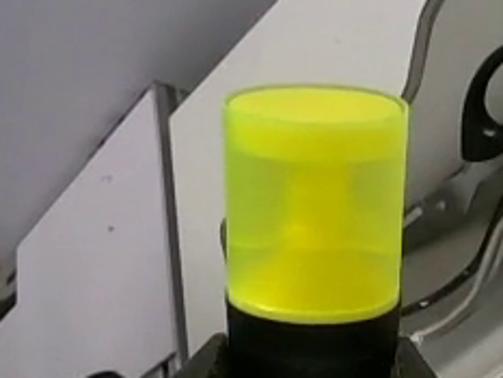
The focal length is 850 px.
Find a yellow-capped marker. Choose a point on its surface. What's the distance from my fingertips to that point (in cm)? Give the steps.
Where the fingertips would meet: at (314, 357), depth ≈ 14.9 cm
Yellow-capped marker: at (307, 361), depth ≈ 13.0 cm
Ahead = object depth − fingertip depth = 13.0 − 14.9 = -1.9 cm
Right of the fingertips ≈ 0.0 cm
Down from the fingertips ≈ -0.2 cm
Straight-line distance = √(ahead² + right² + down²) = √((-1.9)² + 0.0² + (-0.2)²) = 1.9 cm
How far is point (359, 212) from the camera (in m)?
0.119
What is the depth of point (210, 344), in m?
0.144
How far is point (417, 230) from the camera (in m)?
0.330
